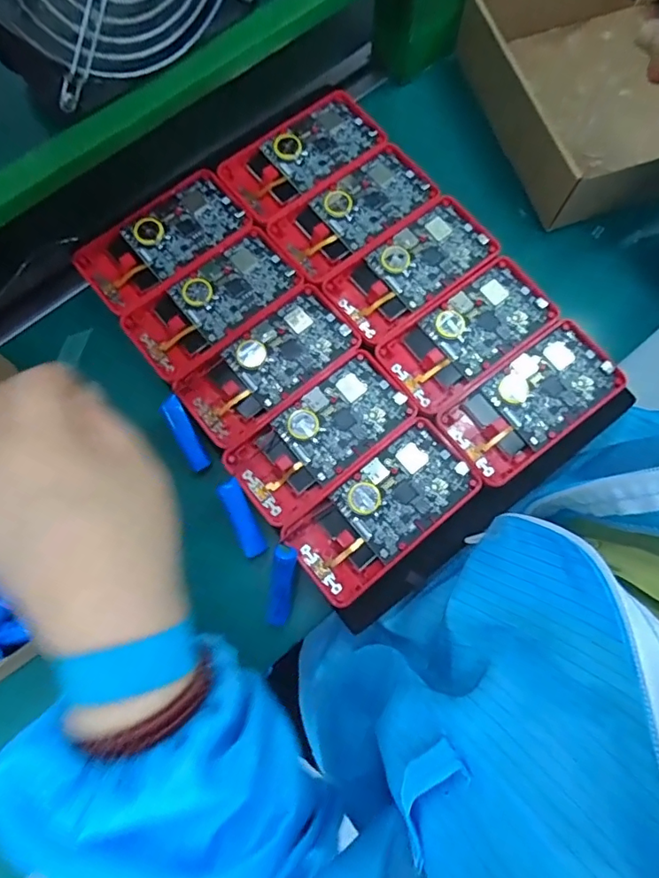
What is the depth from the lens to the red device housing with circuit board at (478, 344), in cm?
35.4
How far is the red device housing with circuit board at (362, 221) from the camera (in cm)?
37.9
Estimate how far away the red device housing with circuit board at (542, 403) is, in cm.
34.1
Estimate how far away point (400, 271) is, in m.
0.360
